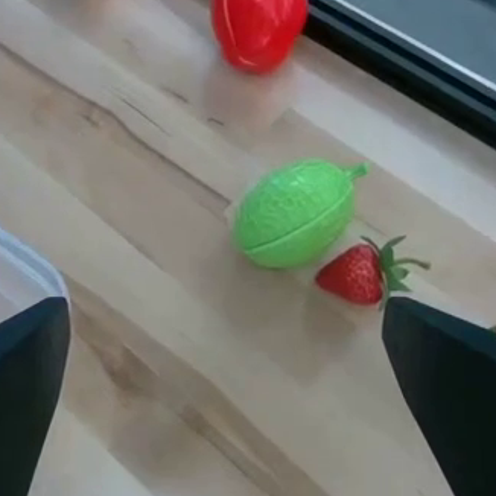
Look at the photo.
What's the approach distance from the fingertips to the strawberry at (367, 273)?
About 12.9 centimetres.
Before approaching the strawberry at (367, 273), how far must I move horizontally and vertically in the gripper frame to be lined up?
7.5 centimetres right, 4.8 centimetres down.
